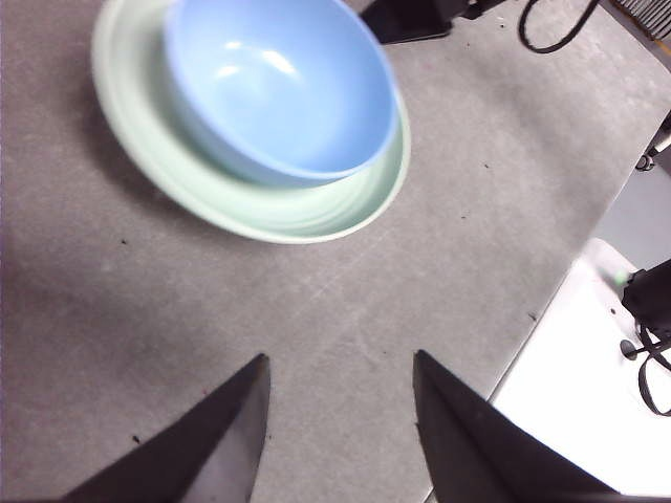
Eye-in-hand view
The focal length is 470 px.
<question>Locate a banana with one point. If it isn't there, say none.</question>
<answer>none</answer>
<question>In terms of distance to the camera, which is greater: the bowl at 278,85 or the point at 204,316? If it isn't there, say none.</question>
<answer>The bowl at 278,85.</answer>
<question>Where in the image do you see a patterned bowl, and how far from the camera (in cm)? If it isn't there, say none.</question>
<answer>none</answer>
